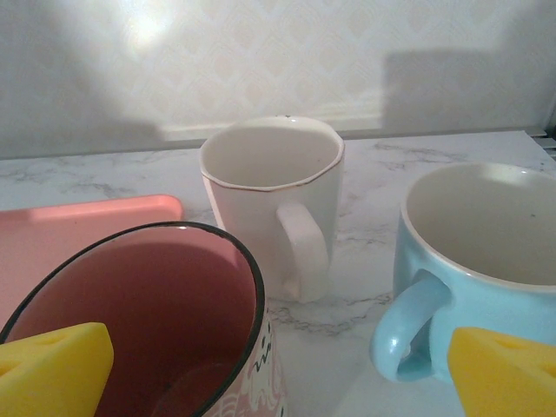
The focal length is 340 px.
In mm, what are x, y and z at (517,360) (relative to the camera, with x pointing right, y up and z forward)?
(49, -31, 70)

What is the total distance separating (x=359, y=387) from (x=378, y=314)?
52mm

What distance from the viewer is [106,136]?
0.492 meters

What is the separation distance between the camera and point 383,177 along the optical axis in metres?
0.351

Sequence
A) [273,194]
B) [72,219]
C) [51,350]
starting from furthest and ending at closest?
[72,219] > [273,194] > [51,350]

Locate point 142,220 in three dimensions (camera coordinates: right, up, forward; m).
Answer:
(-0.132, -0.009, 0.334)

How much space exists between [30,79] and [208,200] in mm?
312

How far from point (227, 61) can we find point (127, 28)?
120 millimetres

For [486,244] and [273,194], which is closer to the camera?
[273,194]

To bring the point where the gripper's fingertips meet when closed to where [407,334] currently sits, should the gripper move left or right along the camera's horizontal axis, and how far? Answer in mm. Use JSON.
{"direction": "right", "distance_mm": 47}

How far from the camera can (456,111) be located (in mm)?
428

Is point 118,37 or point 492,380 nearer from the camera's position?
point 492,380

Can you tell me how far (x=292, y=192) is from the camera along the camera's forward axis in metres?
0.167

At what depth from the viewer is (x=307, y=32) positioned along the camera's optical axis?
38.3cm

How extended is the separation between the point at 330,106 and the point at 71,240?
0.330m

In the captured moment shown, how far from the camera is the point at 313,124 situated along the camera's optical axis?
0.709ft

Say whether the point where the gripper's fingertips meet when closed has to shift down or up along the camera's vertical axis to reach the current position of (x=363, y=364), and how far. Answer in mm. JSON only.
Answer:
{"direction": "down", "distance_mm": 56}

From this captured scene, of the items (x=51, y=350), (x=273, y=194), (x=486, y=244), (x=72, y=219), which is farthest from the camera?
(x=72, y=219)

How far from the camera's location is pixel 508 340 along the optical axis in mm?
80

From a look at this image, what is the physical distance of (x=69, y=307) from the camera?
0.129 meters

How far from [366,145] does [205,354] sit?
0.998 feet

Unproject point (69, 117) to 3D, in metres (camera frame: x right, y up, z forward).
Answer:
(-0.292, 0.132, 0.476)

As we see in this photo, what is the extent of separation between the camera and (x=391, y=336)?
0.126m

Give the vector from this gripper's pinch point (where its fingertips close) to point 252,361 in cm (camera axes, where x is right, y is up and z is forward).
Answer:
(-0.8, -0.7, 0.3)

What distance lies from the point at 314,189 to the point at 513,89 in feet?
1.241

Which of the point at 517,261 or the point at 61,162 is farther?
the point at 61,162

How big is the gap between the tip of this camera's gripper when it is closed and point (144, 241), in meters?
0.078
